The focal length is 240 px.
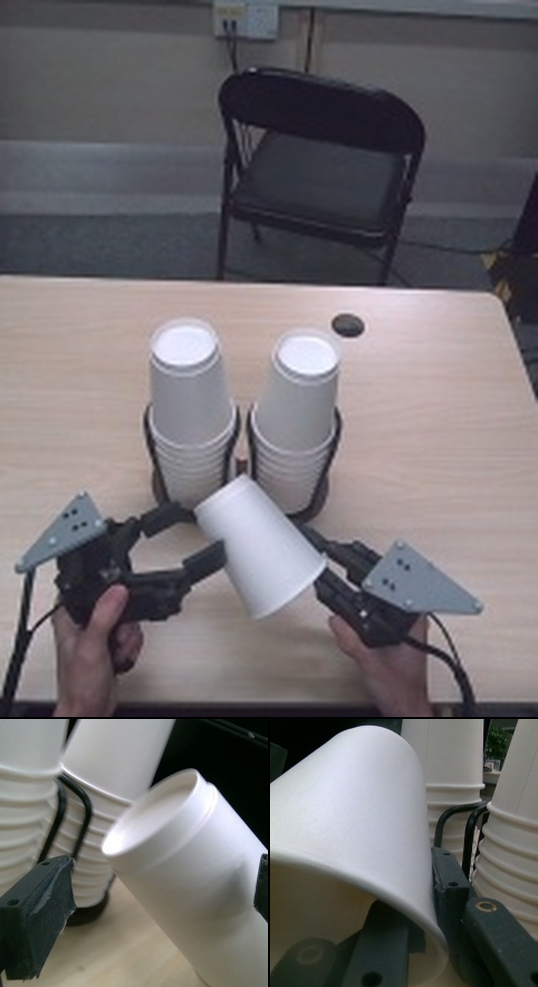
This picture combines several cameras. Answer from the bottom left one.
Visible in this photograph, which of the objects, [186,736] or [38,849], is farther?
[186,736]

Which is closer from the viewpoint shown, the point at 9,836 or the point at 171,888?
the point at 171,888

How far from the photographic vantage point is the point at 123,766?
0.19 m

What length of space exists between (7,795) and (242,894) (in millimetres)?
120

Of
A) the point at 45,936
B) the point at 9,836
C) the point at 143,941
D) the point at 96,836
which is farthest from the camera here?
the point at 143,941

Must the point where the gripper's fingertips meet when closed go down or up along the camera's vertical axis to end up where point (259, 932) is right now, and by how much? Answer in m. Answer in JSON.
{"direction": "down", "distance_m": 0.027}

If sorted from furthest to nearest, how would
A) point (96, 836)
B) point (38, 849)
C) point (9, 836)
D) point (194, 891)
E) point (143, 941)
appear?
point (143, 941) → point (96, 836) → point (38, 849) → point (9, 836) → point (194, 891)

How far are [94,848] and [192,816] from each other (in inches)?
5.51

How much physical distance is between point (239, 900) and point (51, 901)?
2.81 inches

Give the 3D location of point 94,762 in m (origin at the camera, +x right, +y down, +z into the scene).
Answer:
(-0.031, -0.071, 0.190)

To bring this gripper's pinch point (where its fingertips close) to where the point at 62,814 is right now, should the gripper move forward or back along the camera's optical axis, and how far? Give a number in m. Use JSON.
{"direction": "forward", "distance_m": 0.053}

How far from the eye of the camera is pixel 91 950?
0.748 feet

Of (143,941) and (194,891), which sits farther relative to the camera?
(143,941)

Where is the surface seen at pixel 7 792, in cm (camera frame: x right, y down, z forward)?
(-6.4, -3.1, 12.3)

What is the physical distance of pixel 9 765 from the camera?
0.386 ft

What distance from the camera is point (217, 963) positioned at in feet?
0.43

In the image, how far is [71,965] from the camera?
20.7 centimetres

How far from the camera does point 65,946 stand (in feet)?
0.72

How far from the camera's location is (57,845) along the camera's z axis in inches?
8.37

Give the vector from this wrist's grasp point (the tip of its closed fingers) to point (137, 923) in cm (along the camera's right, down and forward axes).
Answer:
(-0.8, 7.7, 17.6)

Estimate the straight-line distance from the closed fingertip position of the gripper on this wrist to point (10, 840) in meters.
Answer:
0.09

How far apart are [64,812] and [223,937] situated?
0.411 ft

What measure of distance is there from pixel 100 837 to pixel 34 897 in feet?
0.47

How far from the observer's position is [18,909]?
64 mm

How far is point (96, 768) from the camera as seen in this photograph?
0.19 m

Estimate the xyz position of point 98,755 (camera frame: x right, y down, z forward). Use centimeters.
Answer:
(-2.7, -7.6, 18.9)

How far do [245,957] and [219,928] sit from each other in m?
0.02
